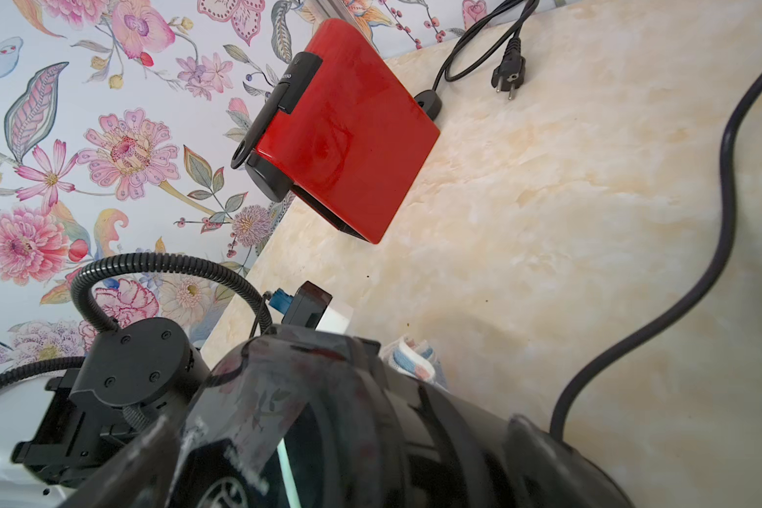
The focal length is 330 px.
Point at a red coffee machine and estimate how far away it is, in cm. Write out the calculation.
Position in the image: (340, 133)
Edge pixels: (273, 89), (416, 176)
Size in pixels = sqrt((416 - 273)^2 + (176 - 89)^2) = 167 px
True size ≈ 21.1 cm
Depth = focal length * true size / size in pixels = 330 * 21.1 / 167 = 41.7 cm
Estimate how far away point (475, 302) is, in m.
0.314
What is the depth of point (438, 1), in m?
0.551
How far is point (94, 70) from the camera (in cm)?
54.7
